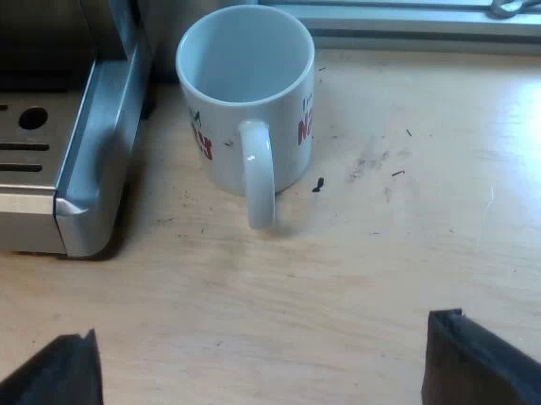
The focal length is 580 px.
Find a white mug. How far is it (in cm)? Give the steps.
Location: (245, 57)
Endpoints: (190, 114), (312, 118)
Span in the image = sqrt((312 - 190)^2 + (118 - 114)^2) = 122 px
Real span: about 7.9 cm
Distance = focal length * real span / span in the image = 580 * 7.9 / 122 = 37.6 cm
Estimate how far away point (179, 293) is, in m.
0.375
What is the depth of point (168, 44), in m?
0.437
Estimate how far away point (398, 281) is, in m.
0.369
